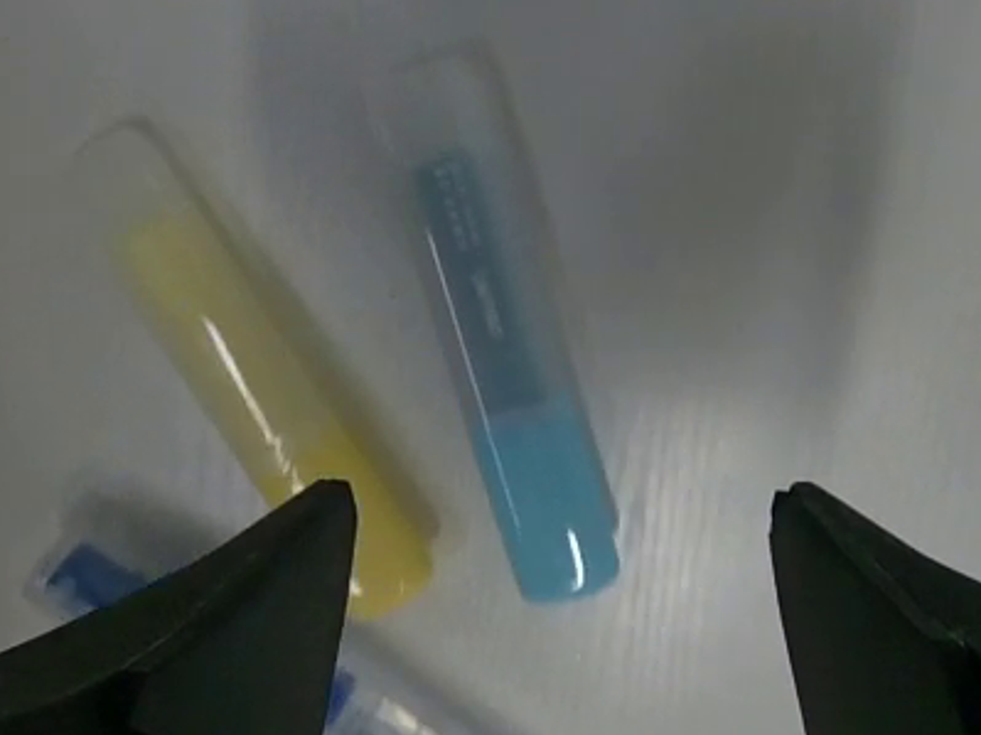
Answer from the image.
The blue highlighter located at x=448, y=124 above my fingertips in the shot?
yes
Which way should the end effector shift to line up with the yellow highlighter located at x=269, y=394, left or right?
left
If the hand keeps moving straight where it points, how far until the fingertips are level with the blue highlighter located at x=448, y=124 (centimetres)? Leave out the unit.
9.0
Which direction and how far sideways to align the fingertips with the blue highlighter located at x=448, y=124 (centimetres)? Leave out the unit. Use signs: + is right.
-2.4
